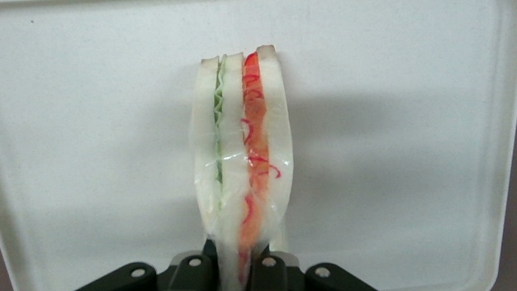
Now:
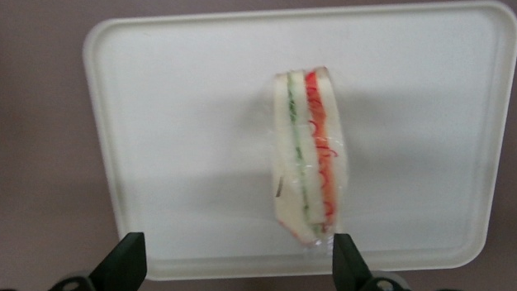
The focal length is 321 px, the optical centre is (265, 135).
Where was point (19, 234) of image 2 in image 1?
out of view
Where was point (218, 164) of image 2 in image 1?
[147, 193]
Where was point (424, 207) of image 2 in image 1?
[419, 234]
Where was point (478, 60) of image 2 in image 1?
[478, 44]
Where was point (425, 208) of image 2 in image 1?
[420, 236]
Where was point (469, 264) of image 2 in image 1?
out of view
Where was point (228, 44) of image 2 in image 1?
[147, 31]
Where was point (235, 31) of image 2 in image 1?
[156, 12]
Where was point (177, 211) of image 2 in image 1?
[98, 257]
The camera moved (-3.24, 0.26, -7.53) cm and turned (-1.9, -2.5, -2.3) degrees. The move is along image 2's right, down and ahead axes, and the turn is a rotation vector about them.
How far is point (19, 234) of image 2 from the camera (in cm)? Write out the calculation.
Same point in image 1: out of view, so can't triangulate
Depth ≈ 34.3 cm
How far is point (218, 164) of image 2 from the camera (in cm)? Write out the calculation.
Same point in image 1: (147, 193)
Lens distortion: small
Without the rotation = (147, 193) rotated by (1.9, 2.5, 2.3) degrees = (161, 177)
Disparity in x = 161 − 218 = -57 px
Pixels from centre = 161 − 265 = -104 px
Depth = (focal length × move right − pixels from centre × move ahead) ÷ disparity = (321 × (-3.24) − (-104) × (-7.53)) ÷ (-57) = (-1040.04 − 783.12) ÷ (-57) = -1823.16 ÷ (-57) = 32.0 cm
